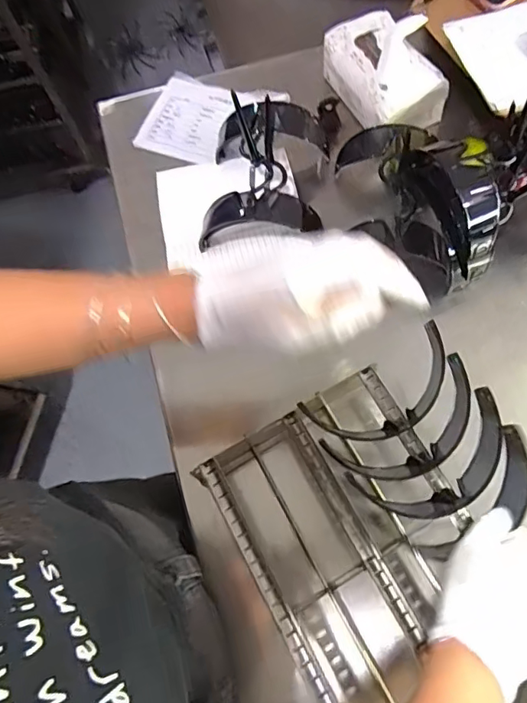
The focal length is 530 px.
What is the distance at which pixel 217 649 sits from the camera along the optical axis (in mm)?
458

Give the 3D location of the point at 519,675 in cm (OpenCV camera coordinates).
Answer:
(18.2, 22.7, 37.4)

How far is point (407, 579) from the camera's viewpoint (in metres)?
0.507

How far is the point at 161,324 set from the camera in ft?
1.239

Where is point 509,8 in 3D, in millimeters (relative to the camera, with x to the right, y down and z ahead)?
(307, -430, 607)

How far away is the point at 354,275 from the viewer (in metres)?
0.338

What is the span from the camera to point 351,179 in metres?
0.670

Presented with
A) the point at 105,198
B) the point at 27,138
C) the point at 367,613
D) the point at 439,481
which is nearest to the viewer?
the point at 439,481

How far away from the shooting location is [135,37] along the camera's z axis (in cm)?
182.0

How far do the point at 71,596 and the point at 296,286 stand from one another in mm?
213

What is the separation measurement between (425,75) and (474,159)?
176mm

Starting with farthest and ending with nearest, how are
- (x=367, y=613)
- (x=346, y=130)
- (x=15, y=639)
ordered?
(x=346, y=130) > (x=367, y=613) > (x=15, y=639)

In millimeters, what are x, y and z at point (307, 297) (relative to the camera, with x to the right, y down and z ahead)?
(30, -37, 344)

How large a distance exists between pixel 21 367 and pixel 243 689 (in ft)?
1.631

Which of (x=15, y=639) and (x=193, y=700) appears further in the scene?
(x=193, y=700)

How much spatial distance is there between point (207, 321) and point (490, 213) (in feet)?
1.169

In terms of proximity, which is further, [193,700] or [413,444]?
[413,444]

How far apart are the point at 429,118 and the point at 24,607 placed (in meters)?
0.671

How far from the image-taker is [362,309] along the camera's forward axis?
0.341 meters

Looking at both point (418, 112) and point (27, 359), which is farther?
point (418, 112)

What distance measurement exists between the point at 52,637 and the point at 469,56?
68.6 centimetres

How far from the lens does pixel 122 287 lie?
1.274 ft

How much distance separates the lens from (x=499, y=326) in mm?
596
